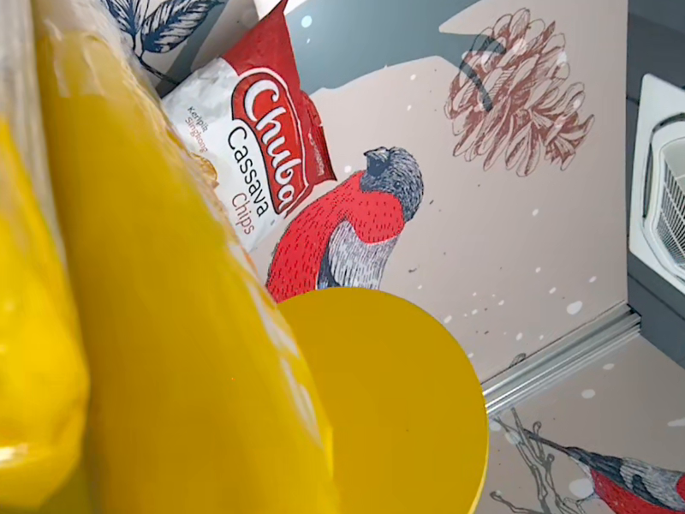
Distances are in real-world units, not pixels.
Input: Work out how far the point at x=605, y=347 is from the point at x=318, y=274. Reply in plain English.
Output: Around 528 millimetres, point to point.
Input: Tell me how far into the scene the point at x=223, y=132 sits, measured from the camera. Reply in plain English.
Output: Somewhere near 440 millimetres.
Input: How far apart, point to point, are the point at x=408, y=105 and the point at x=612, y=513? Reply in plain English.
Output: Around 580 millimetres.
